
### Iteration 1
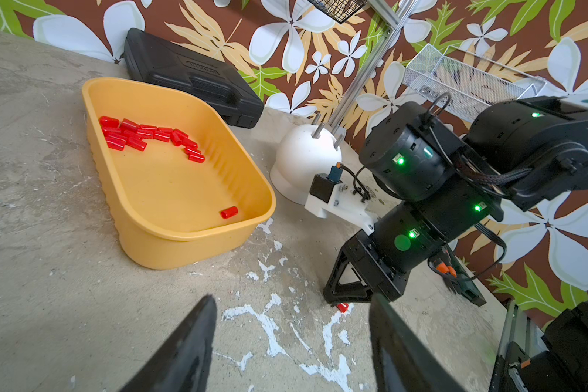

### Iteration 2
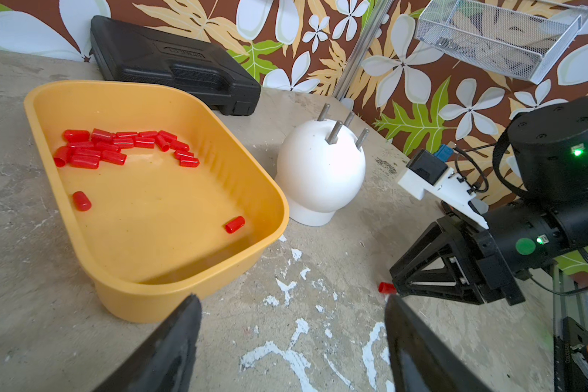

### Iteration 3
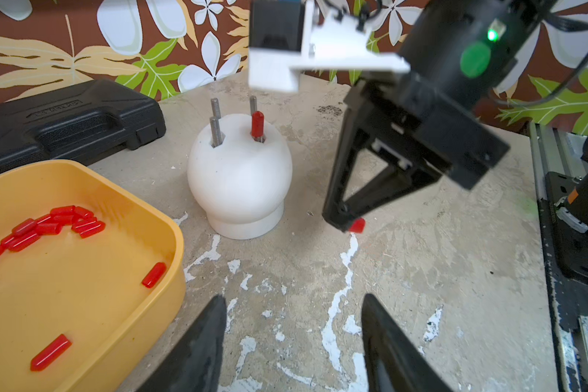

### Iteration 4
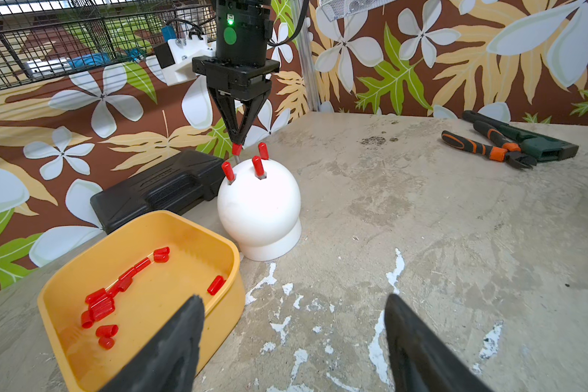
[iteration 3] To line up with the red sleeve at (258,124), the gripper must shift left.
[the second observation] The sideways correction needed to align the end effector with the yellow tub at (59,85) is twenty-three centimetres left.
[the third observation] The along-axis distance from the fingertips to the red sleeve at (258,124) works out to seventeen centimetres.
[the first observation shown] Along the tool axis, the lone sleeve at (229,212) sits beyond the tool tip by twenty centimetres.
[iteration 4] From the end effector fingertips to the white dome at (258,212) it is twenty-one centimetres.
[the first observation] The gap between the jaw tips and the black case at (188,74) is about forty-five centimetres.
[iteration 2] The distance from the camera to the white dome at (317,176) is twenty-nine centimetres.
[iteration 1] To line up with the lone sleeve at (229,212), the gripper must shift left.
